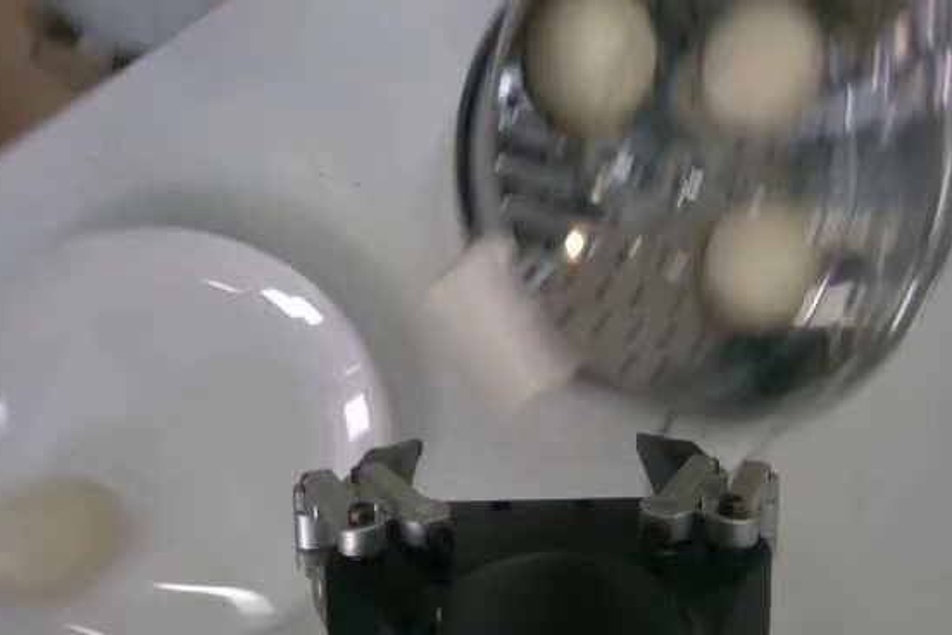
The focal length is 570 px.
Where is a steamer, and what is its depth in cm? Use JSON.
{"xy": [926, 225], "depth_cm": 35.1}
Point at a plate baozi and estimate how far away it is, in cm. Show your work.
Location: (47, 525)
Edges: (26, 487), (77, 588)
Size in pixels = sqrt((77 - 26)^2 + (588 - 487)^2) = 113 px
Actual size: about 8.7 cm
Distance from the camera = focal length * actual size / size in pixels = 570 * 8.7 / 113 = 43.9 cm
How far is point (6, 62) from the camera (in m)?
0.978
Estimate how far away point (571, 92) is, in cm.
32.2
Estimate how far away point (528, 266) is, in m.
0.340
